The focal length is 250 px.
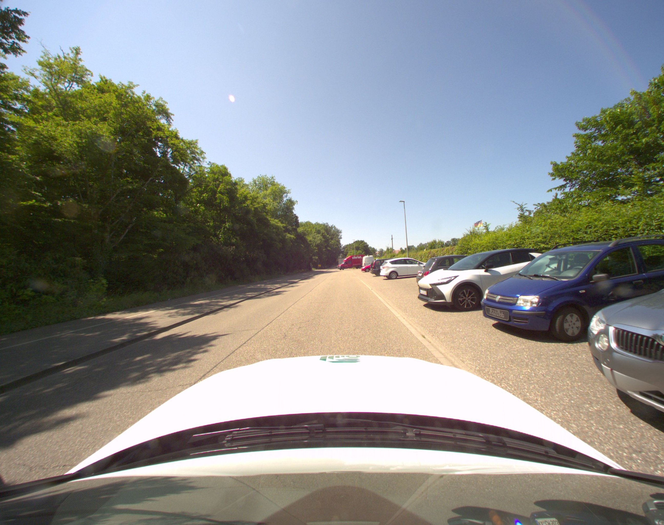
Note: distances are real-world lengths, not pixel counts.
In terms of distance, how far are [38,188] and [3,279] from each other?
4.64 metres

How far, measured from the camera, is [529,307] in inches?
164

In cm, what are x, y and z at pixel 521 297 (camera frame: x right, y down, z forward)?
(328, 63, 442)

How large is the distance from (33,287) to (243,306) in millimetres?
7217

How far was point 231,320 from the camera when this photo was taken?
749 centimetres

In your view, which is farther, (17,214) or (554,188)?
(554,188)

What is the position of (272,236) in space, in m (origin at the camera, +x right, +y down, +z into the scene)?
(-8.83, -3.33, 34.44)

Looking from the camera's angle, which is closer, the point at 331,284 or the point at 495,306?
the point at 495,306

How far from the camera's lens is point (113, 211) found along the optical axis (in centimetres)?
1313

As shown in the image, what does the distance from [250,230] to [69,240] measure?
1460 cm

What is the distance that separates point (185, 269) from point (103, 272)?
606 centimetres

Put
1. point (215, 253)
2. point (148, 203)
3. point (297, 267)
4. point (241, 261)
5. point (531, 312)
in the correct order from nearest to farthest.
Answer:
point (531, 312), point (148, 203), point (215, 253), point (241, 261), point (297, 267)

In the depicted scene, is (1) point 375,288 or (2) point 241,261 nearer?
(1) point 375,288

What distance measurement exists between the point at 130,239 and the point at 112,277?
12.9 feet

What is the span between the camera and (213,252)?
20.5 m

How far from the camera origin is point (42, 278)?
9.16 metres

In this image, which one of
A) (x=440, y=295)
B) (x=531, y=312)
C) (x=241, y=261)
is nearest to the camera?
(x=531, y=312)

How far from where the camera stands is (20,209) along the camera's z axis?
9611mm

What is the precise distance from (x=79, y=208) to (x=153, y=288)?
490 centimetres

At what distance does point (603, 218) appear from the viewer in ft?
26.0

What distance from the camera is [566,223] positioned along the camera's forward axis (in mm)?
9666

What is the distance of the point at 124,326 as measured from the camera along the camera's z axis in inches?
288

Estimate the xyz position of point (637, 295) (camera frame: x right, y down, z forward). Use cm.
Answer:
(314, 35, 260)
